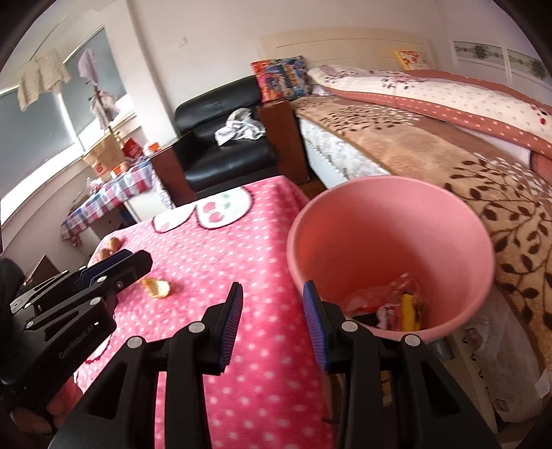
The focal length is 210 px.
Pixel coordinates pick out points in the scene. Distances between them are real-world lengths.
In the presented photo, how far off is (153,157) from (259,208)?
1.117 meters

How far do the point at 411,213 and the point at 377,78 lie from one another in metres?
0.723

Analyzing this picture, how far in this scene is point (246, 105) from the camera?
1.374 m

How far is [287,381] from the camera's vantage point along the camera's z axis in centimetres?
13.6

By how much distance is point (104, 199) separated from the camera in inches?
46.71

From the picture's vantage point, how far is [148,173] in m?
1.162

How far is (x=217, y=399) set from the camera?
0.137 metres

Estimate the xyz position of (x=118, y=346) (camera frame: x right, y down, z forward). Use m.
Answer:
(-0.215, 0.155, 0.204)

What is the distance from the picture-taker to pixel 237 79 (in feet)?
4.575

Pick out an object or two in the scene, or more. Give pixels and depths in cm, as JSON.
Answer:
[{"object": "pink bin", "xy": [390, 256], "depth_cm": 30.7}, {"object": "bed", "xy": [449, 155], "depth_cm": 28.0}, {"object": "tabletop", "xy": [242, 345], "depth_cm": 17.6}]

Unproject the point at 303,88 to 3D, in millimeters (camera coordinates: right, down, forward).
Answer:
(212, -1078, 1295)

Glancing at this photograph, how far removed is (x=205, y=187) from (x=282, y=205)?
101.7 centimetres

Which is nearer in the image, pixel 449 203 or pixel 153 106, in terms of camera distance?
pixel 449 203

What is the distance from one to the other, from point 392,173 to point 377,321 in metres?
0.282

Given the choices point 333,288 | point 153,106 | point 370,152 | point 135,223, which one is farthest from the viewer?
point 135,223

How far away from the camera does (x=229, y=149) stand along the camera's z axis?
119.3cm

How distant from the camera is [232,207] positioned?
368mm

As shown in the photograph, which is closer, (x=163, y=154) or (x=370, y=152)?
(x=370, y=152)
